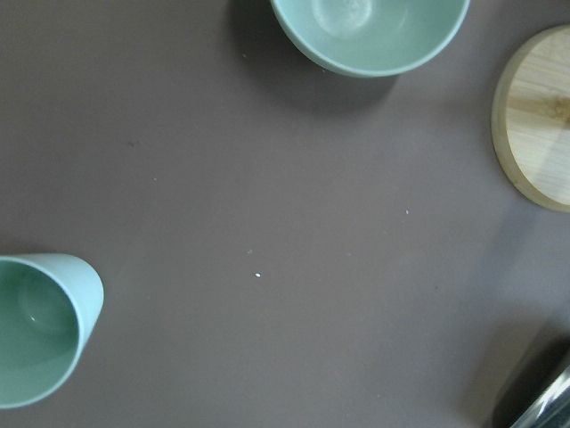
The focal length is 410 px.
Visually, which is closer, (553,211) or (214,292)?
(214,292)

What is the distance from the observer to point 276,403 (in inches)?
12.34

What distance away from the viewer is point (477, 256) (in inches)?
13.10

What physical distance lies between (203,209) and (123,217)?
0.055 metres

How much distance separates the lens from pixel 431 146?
0.322 m

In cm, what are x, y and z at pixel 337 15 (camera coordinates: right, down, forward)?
(3.7, -14.3, 29.9)

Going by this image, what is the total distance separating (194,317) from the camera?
0.301 m

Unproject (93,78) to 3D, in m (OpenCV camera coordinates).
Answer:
(-0.132, -0.092, 0.282)

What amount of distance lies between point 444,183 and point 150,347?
10.05 inches

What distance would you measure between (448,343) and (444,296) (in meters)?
0.039

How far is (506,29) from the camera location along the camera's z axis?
1.069 ft

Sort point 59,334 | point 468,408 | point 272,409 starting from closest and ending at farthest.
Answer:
point 59,334, point 272,409, point 468,408

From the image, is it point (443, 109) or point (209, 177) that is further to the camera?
point (443, 109)

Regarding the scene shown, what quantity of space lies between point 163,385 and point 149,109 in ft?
0.652

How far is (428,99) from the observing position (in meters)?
0.319

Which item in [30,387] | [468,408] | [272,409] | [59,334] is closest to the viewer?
[30,387]

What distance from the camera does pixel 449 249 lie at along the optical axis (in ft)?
1.078

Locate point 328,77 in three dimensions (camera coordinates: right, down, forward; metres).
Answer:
(0.031, -0.101, 0.306)

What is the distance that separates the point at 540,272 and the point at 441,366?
0.374 feet

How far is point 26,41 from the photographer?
274mm

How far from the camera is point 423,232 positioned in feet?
1.065

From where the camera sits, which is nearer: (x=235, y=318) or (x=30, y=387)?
(x=30, y=387)

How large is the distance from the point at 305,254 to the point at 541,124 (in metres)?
0.213
